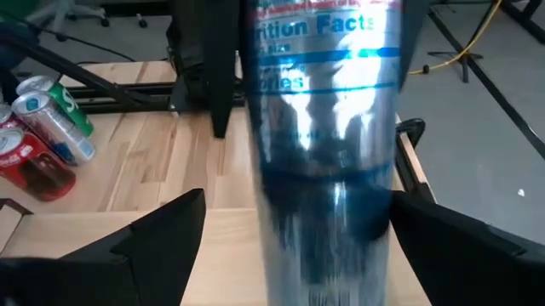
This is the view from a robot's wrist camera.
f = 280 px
**Fingertips: closer than 1 inch to the silver-blue can at (x=320, y=54)?**
No.

